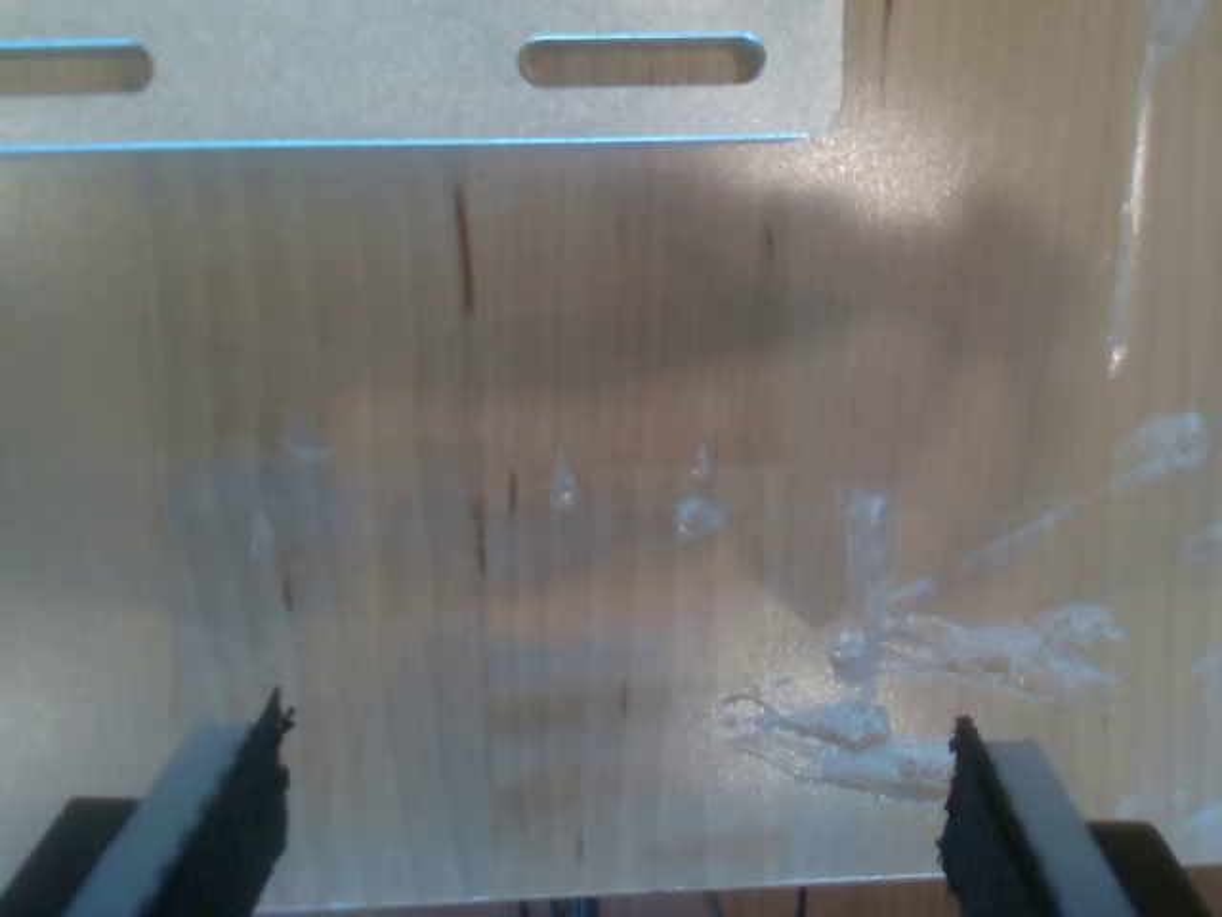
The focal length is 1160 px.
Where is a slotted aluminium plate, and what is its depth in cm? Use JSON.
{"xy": [249, 71], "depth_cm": 14.8}
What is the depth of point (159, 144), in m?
0.149
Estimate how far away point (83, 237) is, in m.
0.155
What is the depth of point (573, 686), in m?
0.172
